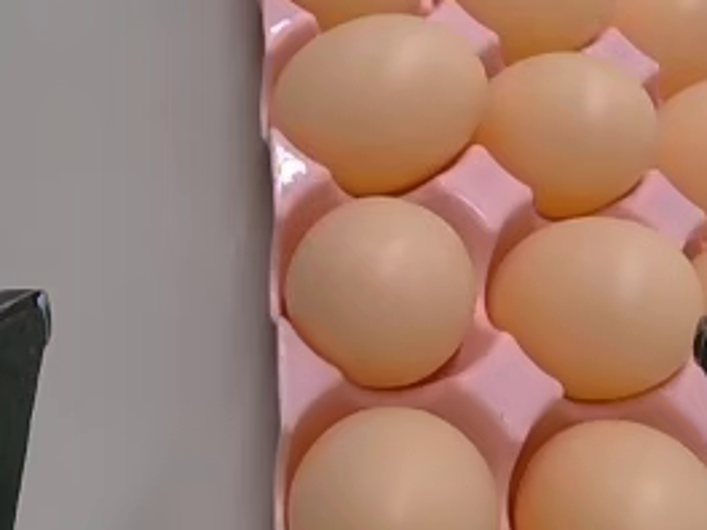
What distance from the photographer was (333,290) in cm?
20.5

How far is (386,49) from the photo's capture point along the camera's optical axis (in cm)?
23.1

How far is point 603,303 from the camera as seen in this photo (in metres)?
0.21

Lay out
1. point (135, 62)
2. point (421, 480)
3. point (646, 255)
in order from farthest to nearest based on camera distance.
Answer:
point (135, 62) > point (646, 255) > point (421, 480)

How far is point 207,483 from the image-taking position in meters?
0.22

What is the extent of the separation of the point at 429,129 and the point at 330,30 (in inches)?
1.63

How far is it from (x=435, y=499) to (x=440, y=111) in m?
0.09

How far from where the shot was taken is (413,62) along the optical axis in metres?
0.23

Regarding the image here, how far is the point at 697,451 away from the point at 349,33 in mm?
116

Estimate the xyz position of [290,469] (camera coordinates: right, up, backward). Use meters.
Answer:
(-0.012, -0.038, -0.198)

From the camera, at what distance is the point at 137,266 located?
240mm

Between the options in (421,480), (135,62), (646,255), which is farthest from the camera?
(135,62)

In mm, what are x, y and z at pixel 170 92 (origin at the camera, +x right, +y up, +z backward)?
(-47, 44, -269)

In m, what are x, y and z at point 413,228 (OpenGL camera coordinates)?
(0.012, 0.007, -0.209)

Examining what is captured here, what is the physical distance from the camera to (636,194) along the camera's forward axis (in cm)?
24.9

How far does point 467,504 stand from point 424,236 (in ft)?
0.17

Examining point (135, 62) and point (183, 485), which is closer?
point (183, 485)

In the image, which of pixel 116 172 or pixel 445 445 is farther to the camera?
pixel 116 172

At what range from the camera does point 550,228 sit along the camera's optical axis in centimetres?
23.2

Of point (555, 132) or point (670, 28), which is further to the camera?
point (670, 28)

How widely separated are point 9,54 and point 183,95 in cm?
4.4

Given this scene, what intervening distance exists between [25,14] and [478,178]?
4.90 inches

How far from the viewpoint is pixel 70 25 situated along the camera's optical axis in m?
0.27
